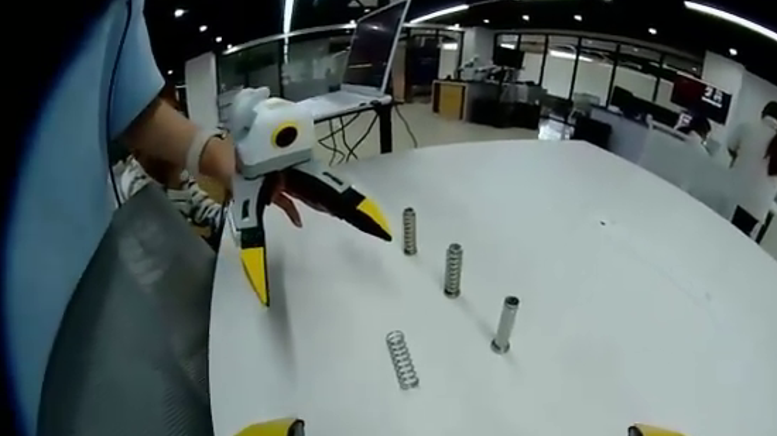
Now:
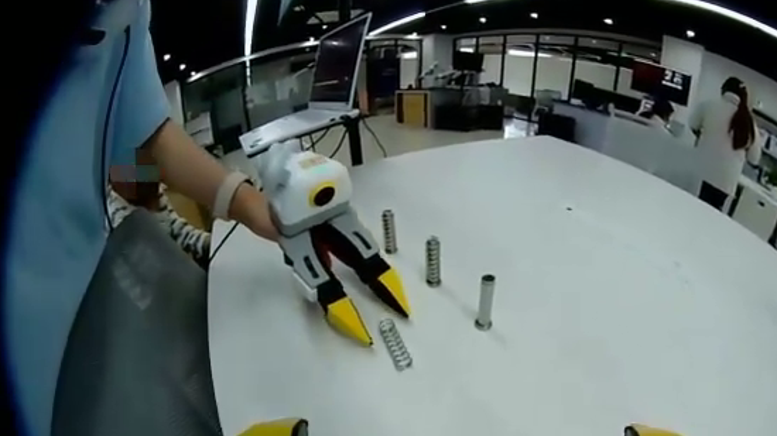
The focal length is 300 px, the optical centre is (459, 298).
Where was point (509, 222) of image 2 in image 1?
[538, 231]
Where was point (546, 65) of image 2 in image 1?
[586, 69]
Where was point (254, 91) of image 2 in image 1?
[291, 68]
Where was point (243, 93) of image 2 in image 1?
[280, 70]
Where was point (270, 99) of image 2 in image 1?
[306, 77]
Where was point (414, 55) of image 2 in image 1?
[455, 47]
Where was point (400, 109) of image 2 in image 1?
[437, 99]
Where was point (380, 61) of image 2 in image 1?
[420, 49]
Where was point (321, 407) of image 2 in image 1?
[322, 416]
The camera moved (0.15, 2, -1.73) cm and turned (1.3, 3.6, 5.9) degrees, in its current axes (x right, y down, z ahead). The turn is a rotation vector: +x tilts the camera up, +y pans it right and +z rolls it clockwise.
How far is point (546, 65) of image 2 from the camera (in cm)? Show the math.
In image 1: (586, 69)
Lens distortion: too large to triangulate
Depth ≈ 429.7 cm
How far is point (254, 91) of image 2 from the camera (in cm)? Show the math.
In image 1: (291, 68)
Lens distortion: too large to triangulate
Depth ≈ 356.1 cm
